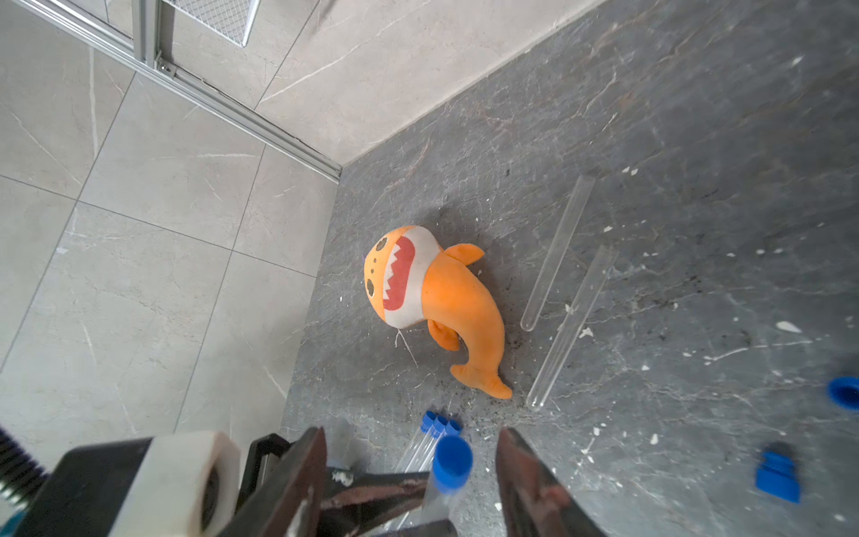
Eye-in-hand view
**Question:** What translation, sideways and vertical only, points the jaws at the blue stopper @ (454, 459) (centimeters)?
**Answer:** Right: 1.6 cm and down: 3.0 cm.

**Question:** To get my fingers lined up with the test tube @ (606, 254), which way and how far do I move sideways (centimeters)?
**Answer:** Right: 16.8 cm.

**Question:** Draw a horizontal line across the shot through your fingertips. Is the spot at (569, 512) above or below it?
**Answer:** Below.

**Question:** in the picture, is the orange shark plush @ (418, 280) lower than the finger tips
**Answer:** No.

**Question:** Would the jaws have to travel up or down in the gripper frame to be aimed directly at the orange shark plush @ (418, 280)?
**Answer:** Down.

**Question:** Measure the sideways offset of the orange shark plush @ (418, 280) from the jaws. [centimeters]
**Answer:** Right: 0.3 cm.

